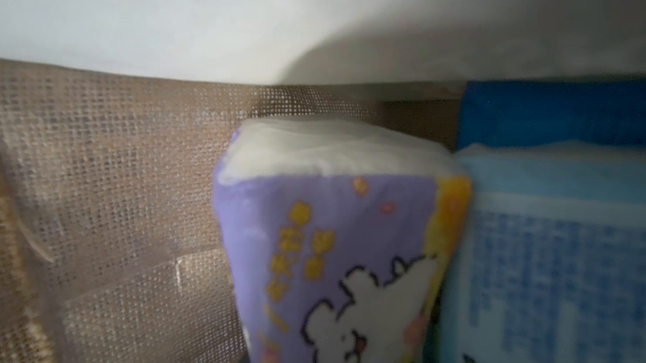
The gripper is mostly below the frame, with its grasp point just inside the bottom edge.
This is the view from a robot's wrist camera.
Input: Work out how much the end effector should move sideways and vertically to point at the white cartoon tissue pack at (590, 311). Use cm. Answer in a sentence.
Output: Translate 4.2 centimeters right and 4.9 centimeters up.
